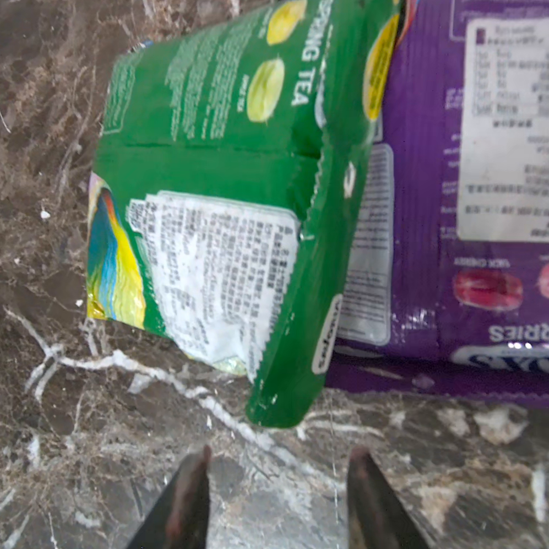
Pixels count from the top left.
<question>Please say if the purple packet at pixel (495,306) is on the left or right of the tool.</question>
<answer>right</answer>
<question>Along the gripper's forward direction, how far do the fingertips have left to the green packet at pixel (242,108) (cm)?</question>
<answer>6.1</answer>
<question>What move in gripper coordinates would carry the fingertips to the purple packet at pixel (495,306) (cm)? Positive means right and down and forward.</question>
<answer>6.3, -2.9, 2.6</answer>
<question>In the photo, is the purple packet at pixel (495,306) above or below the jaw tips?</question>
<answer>above</answer>
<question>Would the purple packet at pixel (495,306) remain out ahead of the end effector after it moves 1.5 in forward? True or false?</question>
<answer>false</answer>
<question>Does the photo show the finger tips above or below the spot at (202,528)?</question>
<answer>above</answer>
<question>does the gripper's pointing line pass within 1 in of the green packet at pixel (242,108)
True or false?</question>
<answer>false</answer>
